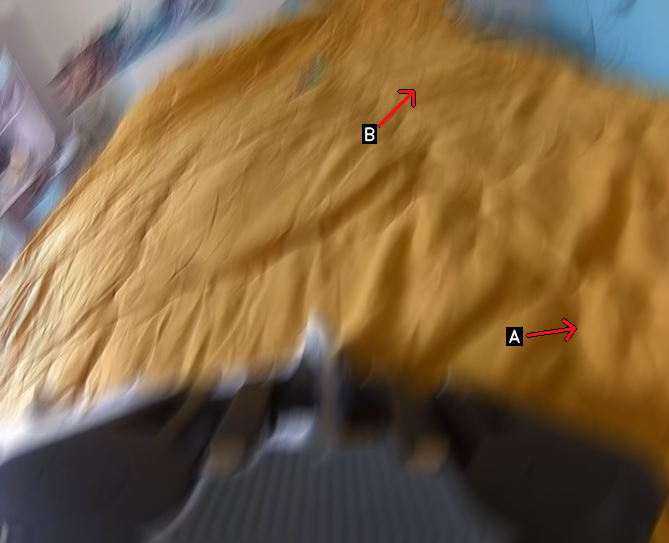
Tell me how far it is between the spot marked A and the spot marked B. I'd say 42.3 centimetres.
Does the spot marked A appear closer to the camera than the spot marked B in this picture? Yes
